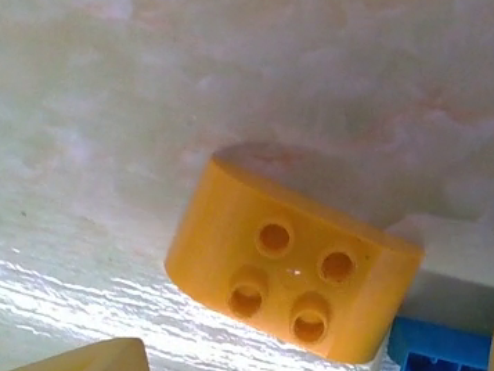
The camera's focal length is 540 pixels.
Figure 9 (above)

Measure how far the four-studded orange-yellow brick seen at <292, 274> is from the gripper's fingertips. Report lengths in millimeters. 37 millimetres
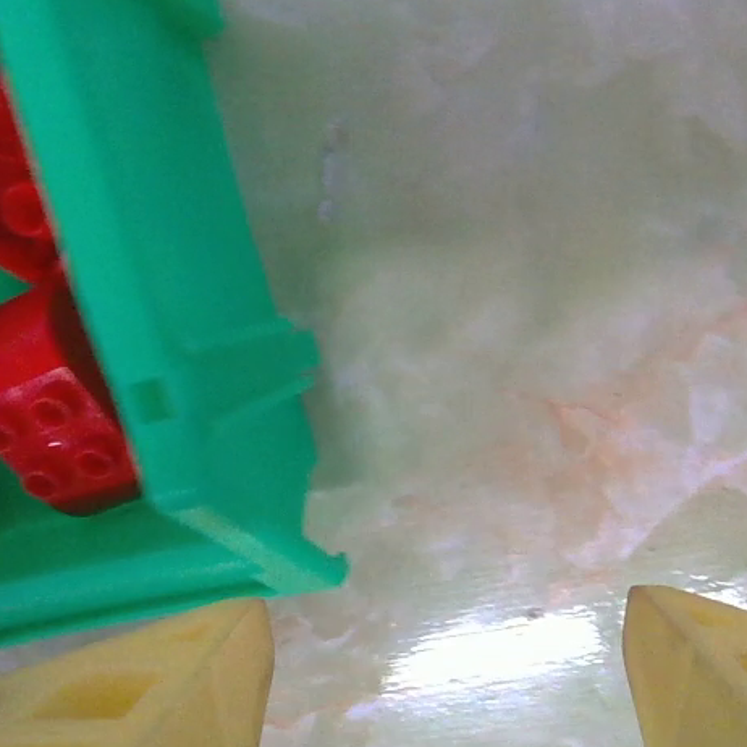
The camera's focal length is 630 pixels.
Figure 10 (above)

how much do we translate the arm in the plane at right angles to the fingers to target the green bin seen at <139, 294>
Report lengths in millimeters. 48 millimetres left, then 42 millimetres up
